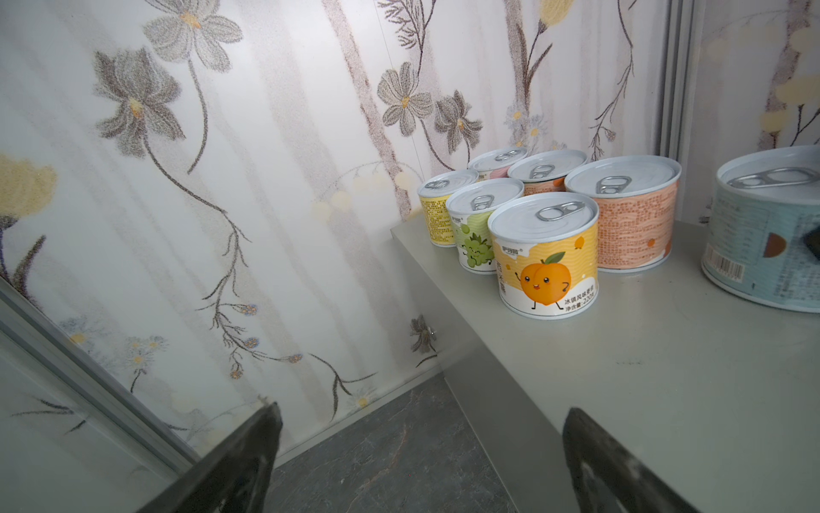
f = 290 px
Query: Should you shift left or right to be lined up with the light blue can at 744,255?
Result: right
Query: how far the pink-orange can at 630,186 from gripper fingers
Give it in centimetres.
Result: 21.5 centimetres
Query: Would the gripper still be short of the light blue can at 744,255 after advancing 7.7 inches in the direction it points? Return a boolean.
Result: false
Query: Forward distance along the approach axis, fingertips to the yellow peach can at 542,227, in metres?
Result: 0.123 metres
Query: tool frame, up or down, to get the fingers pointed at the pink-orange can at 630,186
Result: up
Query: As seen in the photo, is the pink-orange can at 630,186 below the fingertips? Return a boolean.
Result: false
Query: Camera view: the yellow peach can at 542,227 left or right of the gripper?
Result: right
